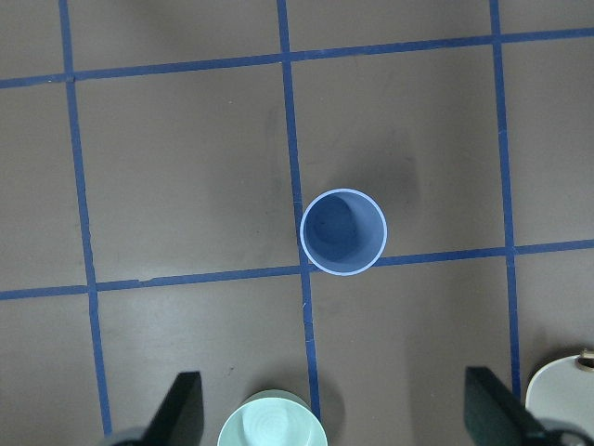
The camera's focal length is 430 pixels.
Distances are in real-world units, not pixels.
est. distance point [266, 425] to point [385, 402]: 5.5 inches
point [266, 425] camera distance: 19.8 inches
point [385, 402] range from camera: 19.8 inches
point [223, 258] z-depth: 19.4 inches
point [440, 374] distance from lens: 19.7 inches
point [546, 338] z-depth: 19.7 inches
